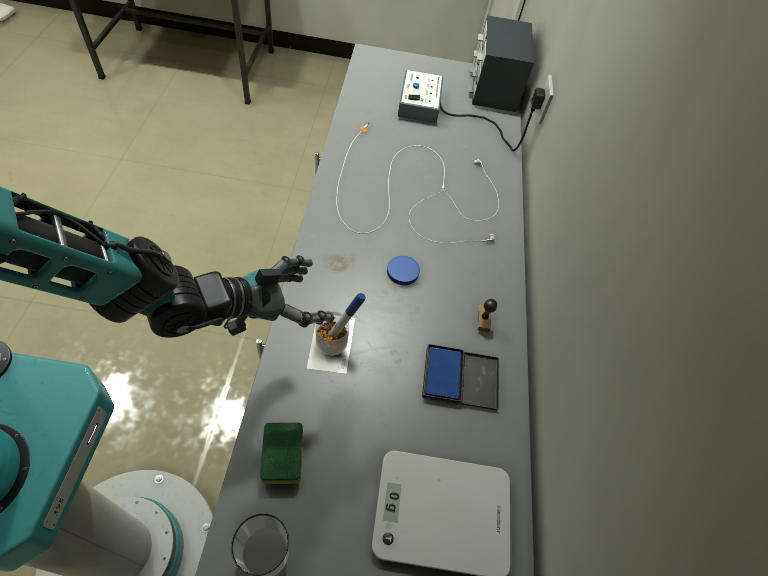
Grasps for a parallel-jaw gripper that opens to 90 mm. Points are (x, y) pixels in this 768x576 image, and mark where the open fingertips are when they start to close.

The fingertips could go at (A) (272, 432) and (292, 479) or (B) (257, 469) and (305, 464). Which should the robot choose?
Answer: B

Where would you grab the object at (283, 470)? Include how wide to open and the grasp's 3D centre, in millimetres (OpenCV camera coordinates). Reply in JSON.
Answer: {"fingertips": [[257, 455], [308, 454]], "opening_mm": 85, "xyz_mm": [-172, 283, 884]}

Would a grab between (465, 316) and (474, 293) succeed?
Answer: No

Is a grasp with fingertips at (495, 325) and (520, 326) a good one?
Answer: No

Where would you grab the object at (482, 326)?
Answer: [[474, 311], [499, 313]]

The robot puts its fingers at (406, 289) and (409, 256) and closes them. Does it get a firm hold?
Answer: Yes

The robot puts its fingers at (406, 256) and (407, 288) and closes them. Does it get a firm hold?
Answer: Yes

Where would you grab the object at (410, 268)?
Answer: [[383, 267], [423, 276]]

